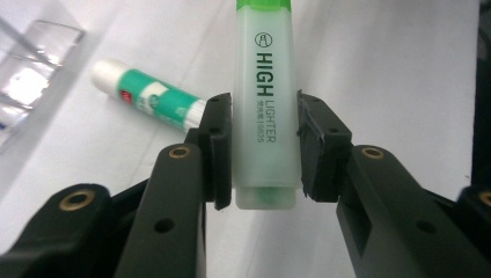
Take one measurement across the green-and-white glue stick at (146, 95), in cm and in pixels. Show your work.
True size ~ 2.3 cm
Edges: (140, 109), (154, 77)
Apparent size = sqrt((154 - 140)**2 + (109 - 77)**2) = 35 px
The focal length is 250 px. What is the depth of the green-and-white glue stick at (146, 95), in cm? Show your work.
Depth = focal length * true size / apparent size = 250 * 2.3 / 35 = 16.4 cm
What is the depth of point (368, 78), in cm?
18.1
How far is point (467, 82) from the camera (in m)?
0.17
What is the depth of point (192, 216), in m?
0.06
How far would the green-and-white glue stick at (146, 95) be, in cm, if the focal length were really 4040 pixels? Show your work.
Depth = focal length * true size / apparent size = 4040 * 2.3 / 35 = 265.5 cm
